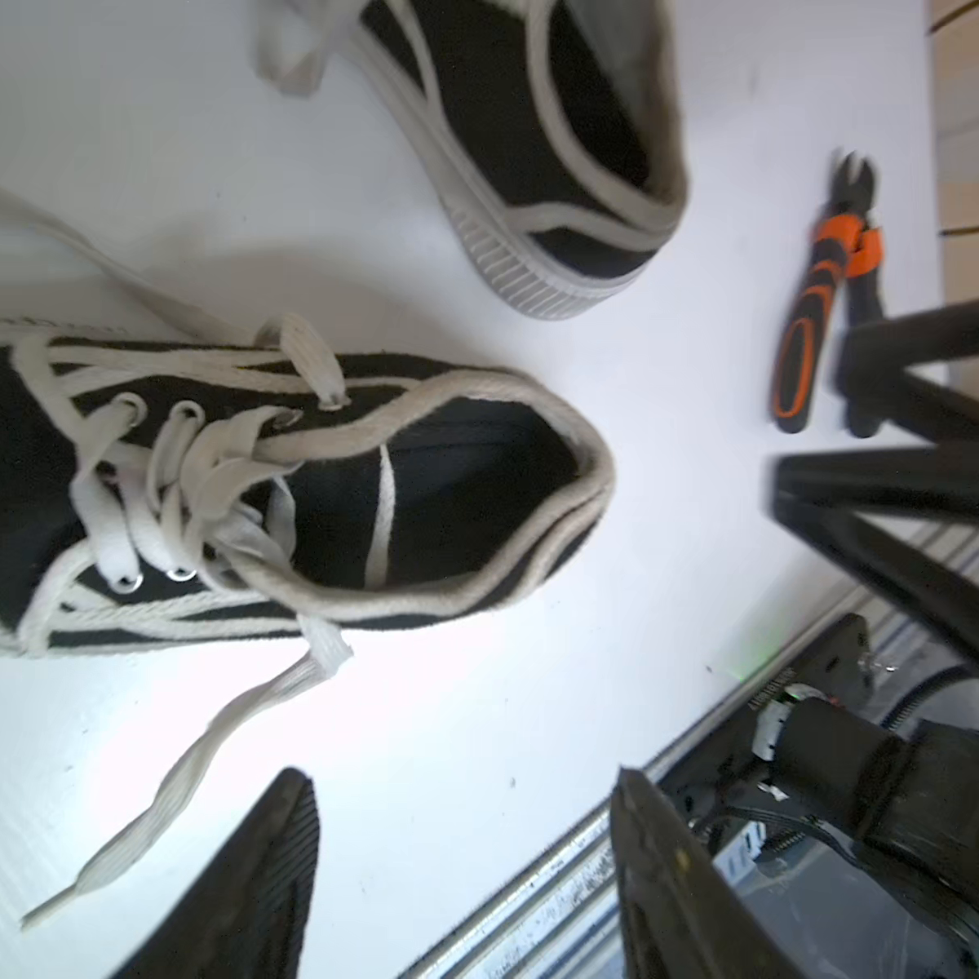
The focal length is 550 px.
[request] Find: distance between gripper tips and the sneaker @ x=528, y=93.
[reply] 16.5 centimetres
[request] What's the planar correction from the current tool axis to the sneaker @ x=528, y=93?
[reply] 1.8 centimetres to the right, then 11.2 centimetres up
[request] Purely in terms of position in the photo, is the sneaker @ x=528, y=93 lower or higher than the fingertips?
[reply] higher
